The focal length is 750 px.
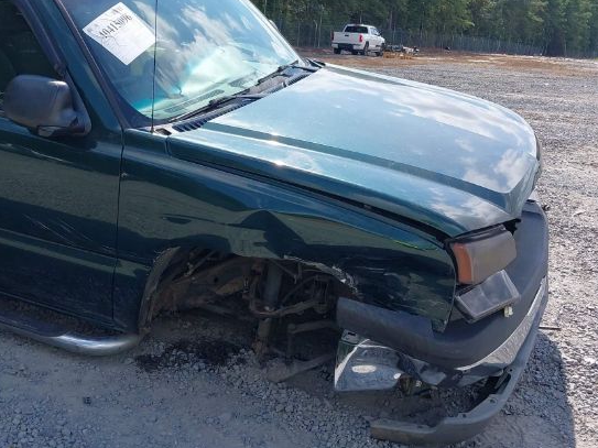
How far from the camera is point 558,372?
3.68m

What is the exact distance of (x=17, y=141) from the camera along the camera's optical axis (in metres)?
3.09

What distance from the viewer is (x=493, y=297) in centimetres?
284

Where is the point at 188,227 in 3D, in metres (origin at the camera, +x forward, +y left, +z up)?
(2.93, 0.43, -0.01)

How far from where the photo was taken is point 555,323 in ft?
13.8

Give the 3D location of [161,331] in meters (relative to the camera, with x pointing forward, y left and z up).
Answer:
(3.69, 0.68, -0.53)

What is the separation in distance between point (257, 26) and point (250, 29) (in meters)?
0.10

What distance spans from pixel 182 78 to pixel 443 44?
73.8m

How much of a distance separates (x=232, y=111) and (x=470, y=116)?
1273 mm

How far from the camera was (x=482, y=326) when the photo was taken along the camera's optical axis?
2.84 meters

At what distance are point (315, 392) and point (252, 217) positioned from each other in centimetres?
94

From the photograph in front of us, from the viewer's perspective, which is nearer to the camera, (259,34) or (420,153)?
(420,153)

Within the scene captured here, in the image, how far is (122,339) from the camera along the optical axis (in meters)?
3.24

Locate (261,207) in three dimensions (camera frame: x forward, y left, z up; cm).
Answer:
(279, 14, 6)

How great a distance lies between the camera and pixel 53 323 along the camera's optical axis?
3.52 meters

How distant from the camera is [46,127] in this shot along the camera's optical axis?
2.92m

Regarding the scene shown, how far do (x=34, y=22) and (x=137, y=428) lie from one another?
68.3 inches

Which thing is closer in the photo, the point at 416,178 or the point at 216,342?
the point at 416,178

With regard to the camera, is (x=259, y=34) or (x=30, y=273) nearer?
(x=30, y=273)

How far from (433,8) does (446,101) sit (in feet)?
227

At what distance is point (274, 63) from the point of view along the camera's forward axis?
13.0 feet

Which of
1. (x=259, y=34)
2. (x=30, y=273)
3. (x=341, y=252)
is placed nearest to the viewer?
(x=341, y=252)

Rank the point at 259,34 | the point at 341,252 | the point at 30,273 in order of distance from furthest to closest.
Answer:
the point at 259,34, the point at 30,273, the point at 341,252
